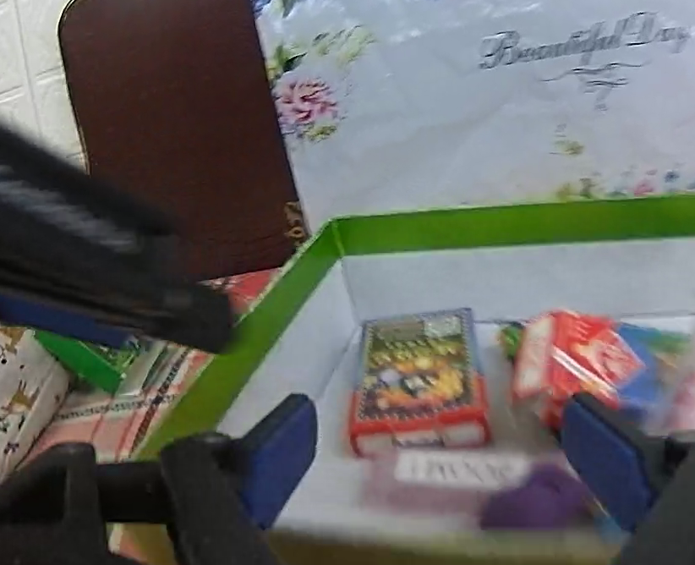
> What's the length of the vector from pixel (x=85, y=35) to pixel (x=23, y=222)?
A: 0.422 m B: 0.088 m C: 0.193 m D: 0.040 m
A
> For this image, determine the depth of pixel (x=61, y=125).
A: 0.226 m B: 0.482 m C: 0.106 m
B
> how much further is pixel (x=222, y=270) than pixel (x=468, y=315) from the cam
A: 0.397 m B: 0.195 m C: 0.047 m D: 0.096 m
B
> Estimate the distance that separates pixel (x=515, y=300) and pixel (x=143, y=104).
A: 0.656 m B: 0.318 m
B
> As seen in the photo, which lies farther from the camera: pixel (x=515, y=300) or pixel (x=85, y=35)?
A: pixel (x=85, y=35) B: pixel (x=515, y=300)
A
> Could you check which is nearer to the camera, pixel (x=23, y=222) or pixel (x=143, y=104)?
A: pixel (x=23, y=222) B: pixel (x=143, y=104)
A
